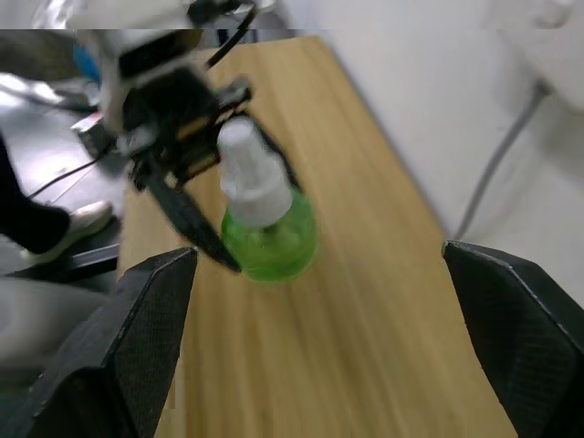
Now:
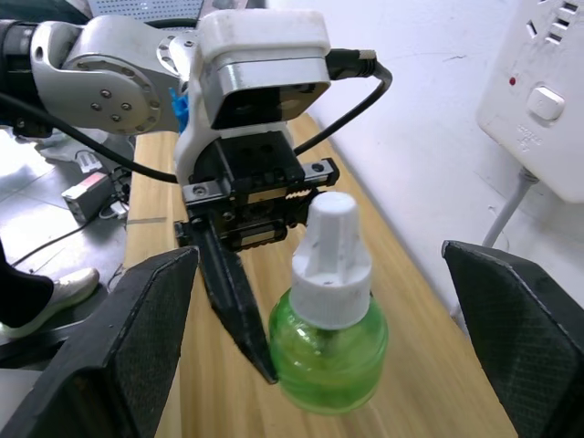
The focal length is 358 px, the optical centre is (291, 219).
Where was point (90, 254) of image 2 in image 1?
[104, 187]
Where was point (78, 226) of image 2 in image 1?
[91, 159]
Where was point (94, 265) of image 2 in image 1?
[108, 198]
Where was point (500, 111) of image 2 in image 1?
[516, 10]
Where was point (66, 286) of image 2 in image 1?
[82, 217]
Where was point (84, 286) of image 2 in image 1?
[99, 217]
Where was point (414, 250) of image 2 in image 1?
[419, 178]
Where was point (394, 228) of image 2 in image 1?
[400, 156]
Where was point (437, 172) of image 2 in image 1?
[447, 92]
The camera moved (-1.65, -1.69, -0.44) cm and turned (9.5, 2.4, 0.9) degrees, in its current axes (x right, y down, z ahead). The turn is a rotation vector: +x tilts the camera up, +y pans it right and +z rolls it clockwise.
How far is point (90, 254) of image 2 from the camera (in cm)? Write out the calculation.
Same point in image 1: (104, 187)
Lens distortion: small
Corrected for the turn = (104, 187) rotated by (-9.5, -2.4, -0.9) degrees = (85, 250)
Disparity in x = 85 - 90 = -5 px, too small to triangulate
Estimated depth: about 108.8 cm
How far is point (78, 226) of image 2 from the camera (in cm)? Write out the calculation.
Same point in image 1: (91, 159)
Lens distortion: small
Corrected for the turn = (91, 159) rotated by (-9.5, -2.4, -0.9) degrees = (73, 221)
Disparity in x = 73 - 78 = -5 px, too small to triangulate
Estimated depth: about 116.5 cm
